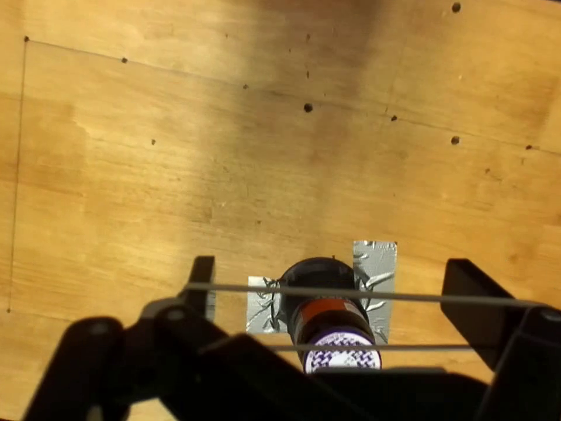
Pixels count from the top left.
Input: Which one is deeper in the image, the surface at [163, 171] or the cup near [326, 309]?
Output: The surface at [163, 171].
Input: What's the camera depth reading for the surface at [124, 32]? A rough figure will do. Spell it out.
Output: Seventeen inches.
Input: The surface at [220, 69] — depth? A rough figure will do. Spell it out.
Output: Eighteen inches.
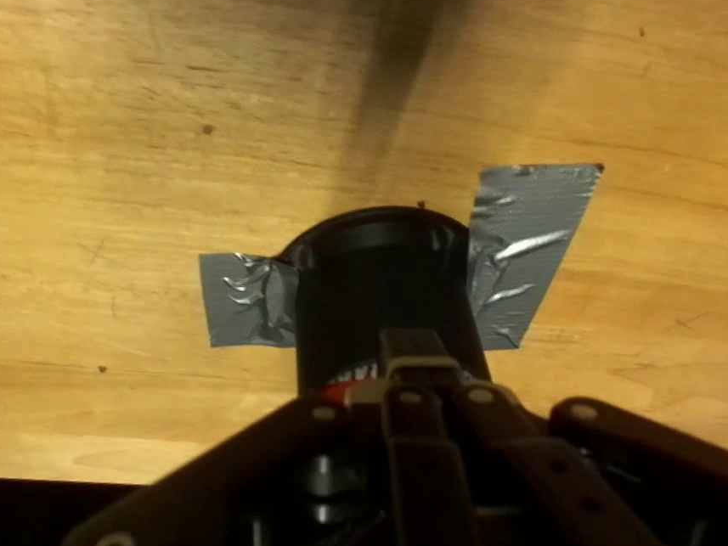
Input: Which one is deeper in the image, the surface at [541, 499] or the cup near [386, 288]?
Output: The cup near [386, 288].
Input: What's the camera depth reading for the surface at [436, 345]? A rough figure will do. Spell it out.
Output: Six inches.
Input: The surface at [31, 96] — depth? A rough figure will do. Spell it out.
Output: Eight inches.
